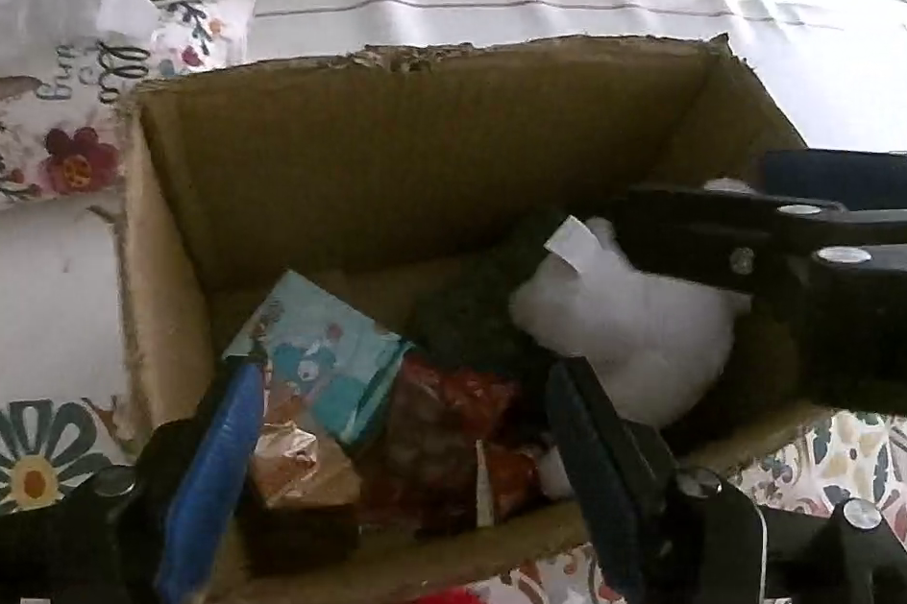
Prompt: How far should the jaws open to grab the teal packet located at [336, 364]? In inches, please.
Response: approximately 1.7 in

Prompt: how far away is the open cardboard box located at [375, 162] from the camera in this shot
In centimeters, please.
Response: approximately 21.9 cm

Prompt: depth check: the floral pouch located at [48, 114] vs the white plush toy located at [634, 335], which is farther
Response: the floral pouch

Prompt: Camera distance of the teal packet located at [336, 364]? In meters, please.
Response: approximately 0.235 m

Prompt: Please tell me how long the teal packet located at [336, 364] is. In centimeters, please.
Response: approximately 6.7 cm

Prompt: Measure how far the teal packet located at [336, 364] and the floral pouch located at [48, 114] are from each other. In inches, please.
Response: approximately 7.9 in

